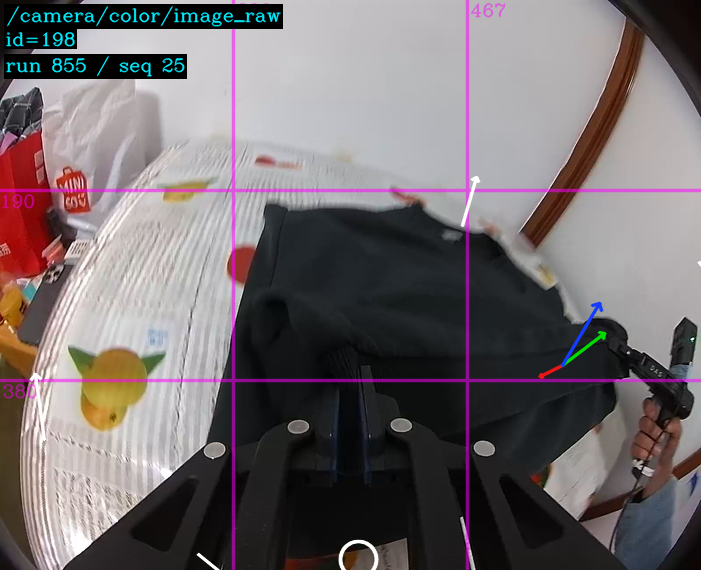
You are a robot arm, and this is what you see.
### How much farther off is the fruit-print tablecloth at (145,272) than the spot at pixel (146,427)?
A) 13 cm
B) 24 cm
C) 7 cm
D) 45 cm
C

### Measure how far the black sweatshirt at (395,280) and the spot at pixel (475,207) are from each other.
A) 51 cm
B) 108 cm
A

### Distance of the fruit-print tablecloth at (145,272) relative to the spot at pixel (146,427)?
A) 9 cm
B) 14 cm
B

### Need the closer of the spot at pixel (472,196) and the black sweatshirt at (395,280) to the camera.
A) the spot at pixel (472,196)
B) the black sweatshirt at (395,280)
B

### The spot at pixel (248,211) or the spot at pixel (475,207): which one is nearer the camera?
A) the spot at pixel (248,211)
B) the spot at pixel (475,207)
A

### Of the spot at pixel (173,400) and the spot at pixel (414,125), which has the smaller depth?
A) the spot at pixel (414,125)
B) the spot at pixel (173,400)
B

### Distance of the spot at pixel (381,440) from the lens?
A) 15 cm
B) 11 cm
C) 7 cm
C

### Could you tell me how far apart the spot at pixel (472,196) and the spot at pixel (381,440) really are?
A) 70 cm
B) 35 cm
A

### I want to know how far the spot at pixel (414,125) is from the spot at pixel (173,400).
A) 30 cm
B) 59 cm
B

